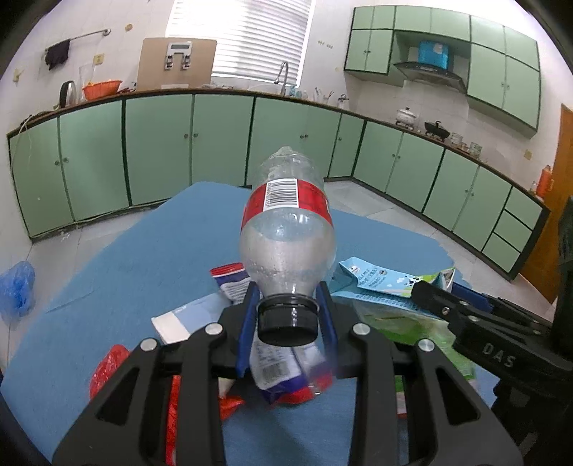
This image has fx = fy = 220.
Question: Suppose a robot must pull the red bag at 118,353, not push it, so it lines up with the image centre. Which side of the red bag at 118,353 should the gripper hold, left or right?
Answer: right

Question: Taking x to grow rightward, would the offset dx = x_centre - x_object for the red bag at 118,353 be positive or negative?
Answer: positive

